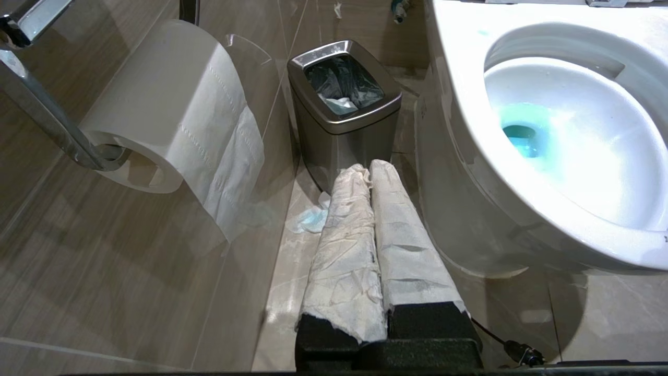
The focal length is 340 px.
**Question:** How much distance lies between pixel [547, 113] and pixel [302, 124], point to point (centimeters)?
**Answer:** 48.8 cm

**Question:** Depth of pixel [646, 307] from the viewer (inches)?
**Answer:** 28.1 in

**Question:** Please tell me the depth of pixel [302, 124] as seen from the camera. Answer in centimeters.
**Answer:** 75.1 cm

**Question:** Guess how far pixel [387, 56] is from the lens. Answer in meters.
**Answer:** 1.127 m

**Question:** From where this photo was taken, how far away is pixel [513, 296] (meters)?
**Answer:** 0.730 m

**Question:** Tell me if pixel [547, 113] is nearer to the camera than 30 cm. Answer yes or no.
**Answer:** no

